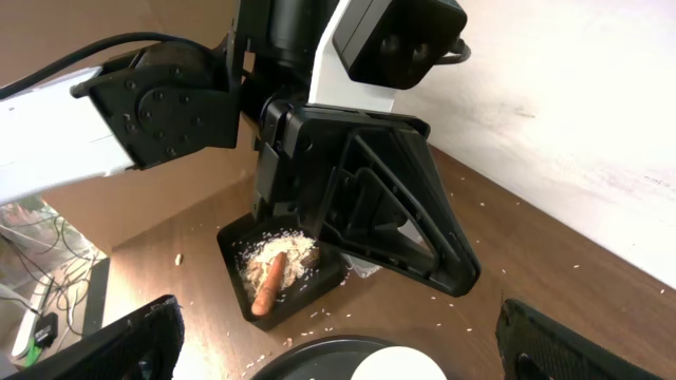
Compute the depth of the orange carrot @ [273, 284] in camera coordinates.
0.600 meters.
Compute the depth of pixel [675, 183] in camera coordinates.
0.375 meters.
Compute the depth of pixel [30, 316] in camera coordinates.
1.995 meters.
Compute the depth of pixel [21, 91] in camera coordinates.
0.213 meters.
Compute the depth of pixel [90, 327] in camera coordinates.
1.814 meters.
